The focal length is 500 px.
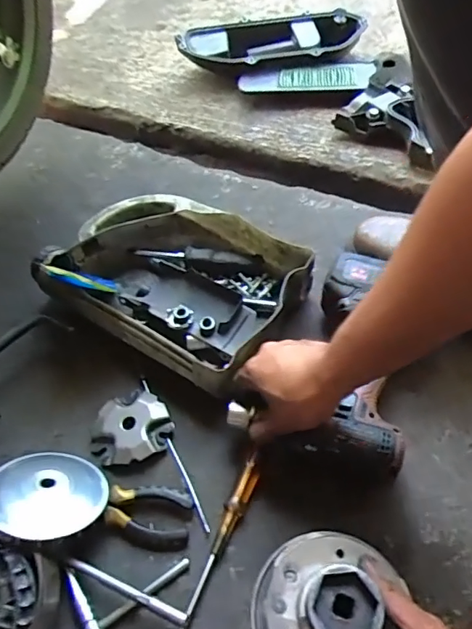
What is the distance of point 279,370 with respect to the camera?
1.512ft

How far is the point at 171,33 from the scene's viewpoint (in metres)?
1.197

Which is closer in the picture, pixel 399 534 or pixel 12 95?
pixel 399 534

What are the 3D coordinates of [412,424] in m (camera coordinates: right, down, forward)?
(0.193, 0.120, 0.551)

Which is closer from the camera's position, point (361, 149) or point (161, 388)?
point (161, 388)

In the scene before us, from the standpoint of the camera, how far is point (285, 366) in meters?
0.460

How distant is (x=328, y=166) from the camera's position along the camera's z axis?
87.7 centimetres

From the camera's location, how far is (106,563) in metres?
0.496

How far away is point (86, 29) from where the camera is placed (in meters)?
1.216

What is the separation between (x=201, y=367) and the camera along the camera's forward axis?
54.1 cm

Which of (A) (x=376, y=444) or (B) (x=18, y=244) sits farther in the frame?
(B) (x=18, y=244)

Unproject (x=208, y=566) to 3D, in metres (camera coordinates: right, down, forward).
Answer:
(-0.026, 0.238, 0.476)

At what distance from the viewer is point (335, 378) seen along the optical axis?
0.415m

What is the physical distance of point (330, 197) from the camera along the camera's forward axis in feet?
2.558

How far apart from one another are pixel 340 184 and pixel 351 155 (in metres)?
0.060

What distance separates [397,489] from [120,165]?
26.30 inches

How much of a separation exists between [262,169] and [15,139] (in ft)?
1.392

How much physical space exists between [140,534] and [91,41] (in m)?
1.128

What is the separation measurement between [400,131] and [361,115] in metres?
0.072

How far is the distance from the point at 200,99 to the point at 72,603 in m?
0.889

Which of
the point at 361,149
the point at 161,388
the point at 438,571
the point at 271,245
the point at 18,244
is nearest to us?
the point at 438,571

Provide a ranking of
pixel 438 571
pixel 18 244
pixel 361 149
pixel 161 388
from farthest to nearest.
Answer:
pixel 361 149 → pixel 18 244 → pixel 161 388 → pixel 438 571

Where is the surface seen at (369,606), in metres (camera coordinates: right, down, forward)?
(0.094, 0.206, 0.355)
